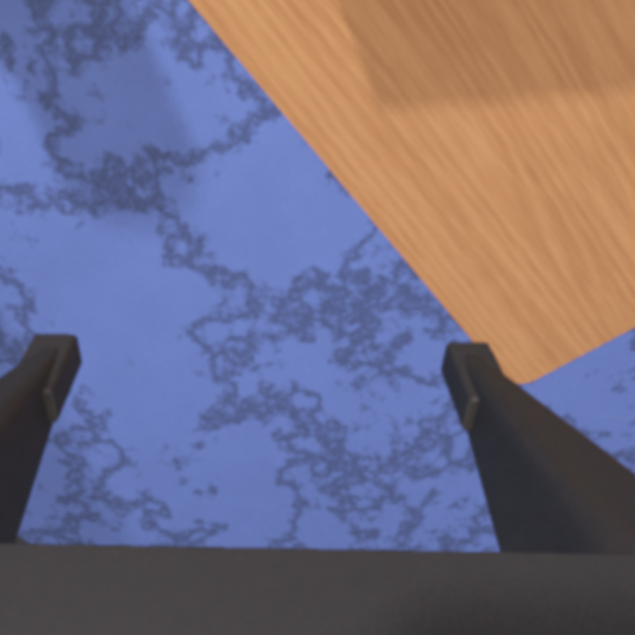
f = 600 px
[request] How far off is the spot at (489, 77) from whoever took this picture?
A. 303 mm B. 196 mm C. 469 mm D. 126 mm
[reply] A.
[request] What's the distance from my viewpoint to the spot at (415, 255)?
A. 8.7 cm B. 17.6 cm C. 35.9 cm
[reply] C.
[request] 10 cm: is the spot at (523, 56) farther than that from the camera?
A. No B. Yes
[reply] B.
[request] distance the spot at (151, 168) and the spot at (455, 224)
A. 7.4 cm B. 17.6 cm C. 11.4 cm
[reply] B.
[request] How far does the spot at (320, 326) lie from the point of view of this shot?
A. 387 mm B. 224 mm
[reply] A.
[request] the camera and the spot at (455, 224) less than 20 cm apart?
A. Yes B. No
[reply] B.
